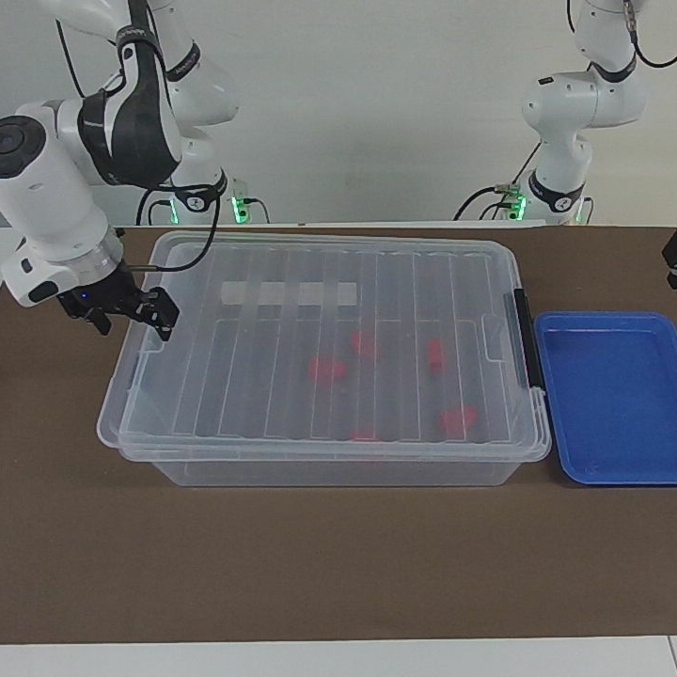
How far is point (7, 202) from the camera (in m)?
0.559
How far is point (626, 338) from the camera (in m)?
1.079
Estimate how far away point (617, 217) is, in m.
2.113
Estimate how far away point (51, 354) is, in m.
1.042
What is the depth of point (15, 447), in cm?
93.7
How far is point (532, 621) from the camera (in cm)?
79.8
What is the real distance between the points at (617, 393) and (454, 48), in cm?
106.2
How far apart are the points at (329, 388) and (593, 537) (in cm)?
46.0
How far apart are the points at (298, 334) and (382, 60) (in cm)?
106.1
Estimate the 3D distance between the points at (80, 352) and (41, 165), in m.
0.571
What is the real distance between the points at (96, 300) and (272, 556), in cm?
43.5
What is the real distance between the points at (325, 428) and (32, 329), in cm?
66.2
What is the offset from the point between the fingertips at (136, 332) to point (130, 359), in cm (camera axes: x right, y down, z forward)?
-0.3, 3.9, -1.6
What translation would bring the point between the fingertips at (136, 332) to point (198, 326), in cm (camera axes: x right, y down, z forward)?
8.3, -0.9, 2.4
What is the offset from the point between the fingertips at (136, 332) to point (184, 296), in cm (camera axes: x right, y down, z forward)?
4.9, -5.6, 6.2
